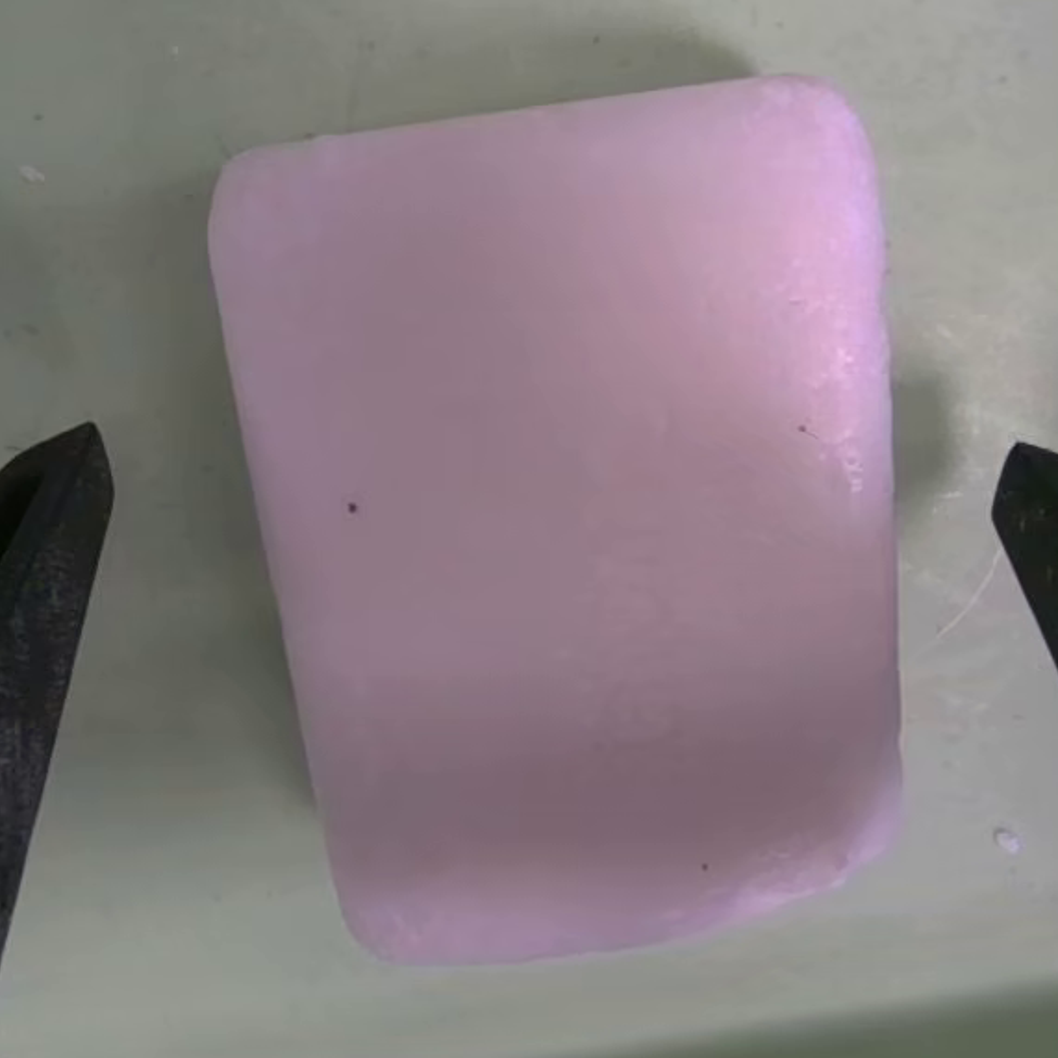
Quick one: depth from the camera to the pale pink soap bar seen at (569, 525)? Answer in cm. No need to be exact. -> 11
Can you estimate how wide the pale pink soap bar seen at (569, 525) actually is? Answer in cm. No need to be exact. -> 6
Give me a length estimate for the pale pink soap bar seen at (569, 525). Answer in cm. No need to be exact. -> 8
